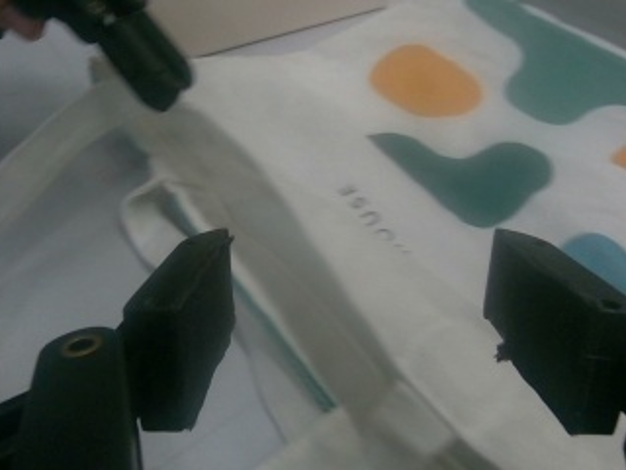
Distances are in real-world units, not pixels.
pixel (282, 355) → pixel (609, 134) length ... 271 mm
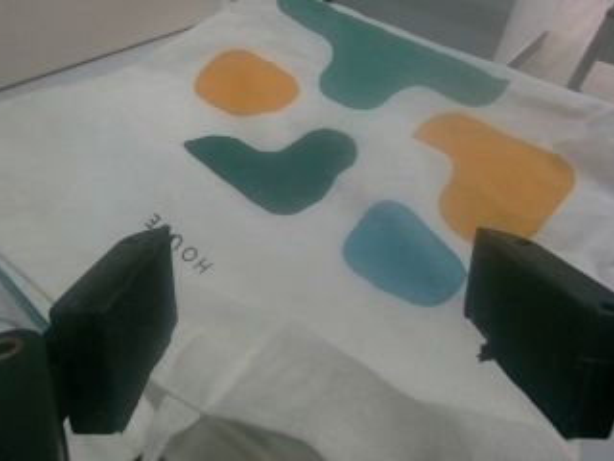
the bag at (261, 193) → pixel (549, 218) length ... 172 mm
